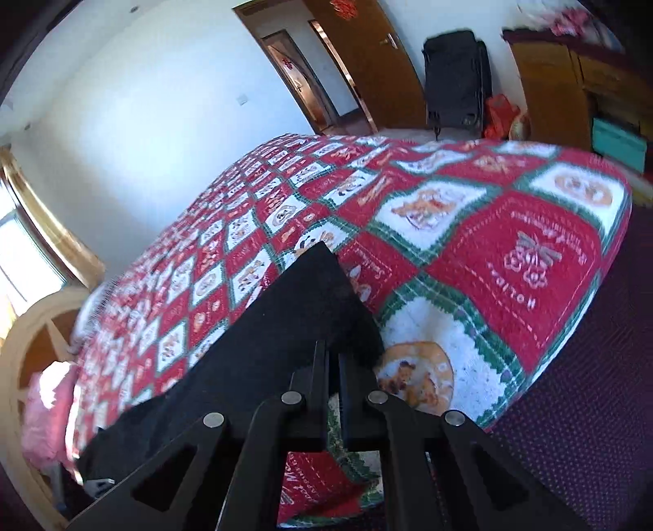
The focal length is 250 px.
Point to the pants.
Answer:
[294,319]

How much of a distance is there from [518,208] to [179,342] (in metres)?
0.449

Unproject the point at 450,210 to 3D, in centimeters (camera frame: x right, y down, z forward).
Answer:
(8.5, -4.9, 15.6)

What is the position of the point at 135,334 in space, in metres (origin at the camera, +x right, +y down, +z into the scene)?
(-0.505, 0.140, 0.503)

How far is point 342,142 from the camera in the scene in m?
0.612

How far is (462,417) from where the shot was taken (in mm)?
62

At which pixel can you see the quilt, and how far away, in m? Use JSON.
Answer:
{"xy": [510, 253], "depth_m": 0.104}

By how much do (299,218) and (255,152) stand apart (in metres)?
1.062

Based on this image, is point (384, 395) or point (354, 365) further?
point (354, 365)

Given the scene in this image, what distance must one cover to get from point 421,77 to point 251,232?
7.101ft

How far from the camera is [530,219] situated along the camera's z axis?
0.109 metres

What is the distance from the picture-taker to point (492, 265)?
107 millimetres

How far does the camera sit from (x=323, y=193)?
1.302 ft

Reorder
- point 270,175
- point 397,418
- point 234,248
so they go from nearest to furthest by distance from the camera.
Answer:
point 397,418 → point 234,248 → point 270,175

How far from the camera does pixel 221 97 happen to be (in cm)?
171.1

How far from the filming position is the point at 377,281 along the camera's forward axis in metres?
0.155

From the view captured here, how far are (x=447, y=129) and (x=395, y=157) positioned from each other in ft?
6.024

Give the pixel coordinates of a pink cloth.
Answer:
(45, 413)

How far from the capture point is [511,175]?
0.486ft

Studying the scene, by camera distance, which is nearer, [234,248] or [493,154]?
[493,154]
